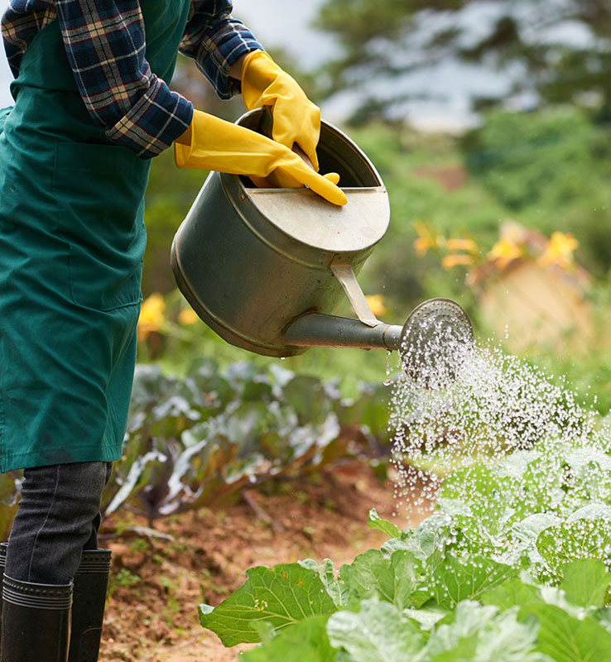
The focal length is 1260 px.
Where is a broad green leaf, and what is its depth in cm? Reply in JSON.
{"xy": [267, 603], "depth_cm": 176.3}
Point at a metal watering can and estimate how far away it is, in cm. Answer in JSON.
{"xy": [295, 261], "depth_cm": 191.3}
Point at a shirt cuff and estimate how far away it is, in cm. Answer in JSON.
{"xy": [153, 121], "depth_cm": 181.6}
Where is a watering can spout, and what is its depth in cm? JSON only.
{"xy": [385, 336], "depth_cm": 185.7}
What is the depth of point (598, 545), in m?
1.866
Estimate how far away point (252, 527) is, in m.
2.804
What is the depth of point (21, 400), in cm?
180.5
